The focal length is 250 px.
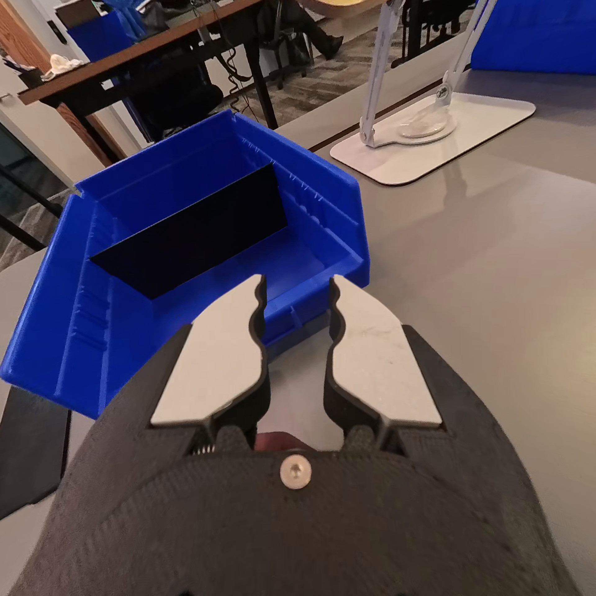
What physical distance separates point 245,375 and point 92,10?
1628 mm

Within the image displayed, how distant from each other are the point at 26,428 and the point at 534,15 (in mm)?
763

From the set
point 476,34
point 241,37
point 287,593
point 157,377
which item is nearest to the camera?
point 287,593

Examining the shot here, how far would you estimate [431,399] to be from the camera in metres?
0.067

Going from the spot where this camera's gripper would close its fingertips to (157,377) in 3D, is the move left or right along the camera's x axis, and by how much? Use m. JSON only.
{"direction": "left", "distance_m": 0.040}

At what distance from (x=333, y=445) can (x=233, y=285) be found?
6.99 inches

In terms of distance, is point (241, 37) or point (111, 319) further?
point (241, 37)

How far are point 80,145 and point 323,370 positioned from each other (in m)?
4.189

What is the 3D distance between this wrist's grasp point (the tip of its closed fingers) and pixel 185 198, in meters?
0.303

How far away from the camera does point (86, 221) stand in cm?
27.2

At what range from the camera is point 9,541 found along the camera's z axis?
17.7 cm

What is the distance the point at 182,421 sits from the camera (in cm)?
6.2

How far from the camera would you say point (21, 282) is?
1.367 ft

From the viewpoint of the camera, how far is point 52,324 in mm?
164

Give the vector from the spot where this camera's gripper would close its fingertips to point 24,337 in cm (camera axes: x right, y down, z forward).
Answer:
(-15.7, 3.3, 0.1)

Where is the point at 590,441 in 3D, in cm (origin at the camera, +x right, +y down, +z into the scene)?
(15.1, 7.4, 12.9)

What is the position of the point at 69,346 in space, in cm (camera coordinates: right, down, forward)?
(-15.0, 3.2, 16.4)

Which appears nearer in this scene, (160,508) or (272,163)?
(160,508)

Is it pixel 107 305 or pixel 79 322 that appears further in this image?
pixel 107 305

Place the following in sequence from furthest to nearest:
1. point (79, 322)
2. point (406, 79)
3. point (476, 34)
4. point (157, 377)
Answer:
1. point (406, 79)
2. point (476, 34)
3. point (79, 322)
4. point (157, 377)

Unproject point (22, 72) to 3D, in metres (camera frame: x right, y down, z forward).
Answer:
(-1.107, -0.908, 1.006)

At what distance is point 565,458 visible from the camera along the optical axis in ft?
0.418

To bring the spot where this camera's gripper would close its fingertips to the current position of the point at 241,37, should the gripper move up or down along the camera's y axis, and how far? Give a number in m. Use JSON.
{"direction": "up", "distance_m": 1.266}

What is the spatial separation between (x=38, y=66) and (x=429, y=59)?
2.454 metres

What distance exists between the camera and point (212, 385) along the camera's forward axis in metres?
0.070

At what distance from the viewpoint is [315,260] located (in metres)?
0.256

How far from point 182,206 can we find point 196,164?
0.206ft
